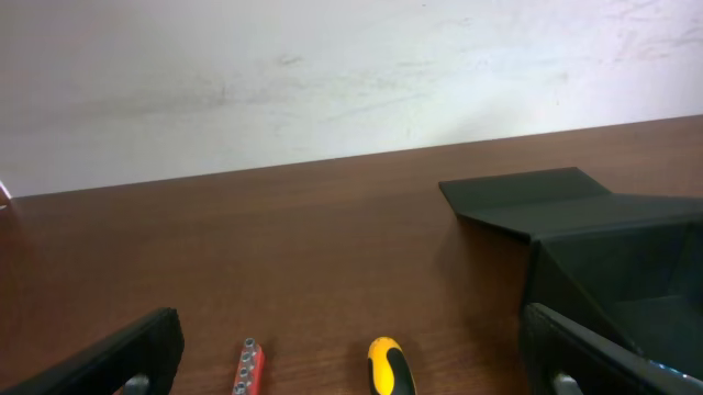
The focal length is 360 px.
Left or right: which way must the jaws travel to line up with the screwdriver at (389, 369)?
Going by the photo, right.

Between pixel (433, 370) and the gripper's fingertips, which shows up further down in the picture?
Pixel (433, 370) is further down in the picture.

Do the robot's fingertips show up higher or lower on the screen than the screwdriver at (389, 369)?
The robot's fingertips are higher in the shot.

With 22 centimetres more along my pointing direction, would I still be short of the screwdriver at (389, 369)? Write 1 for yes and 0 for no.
0

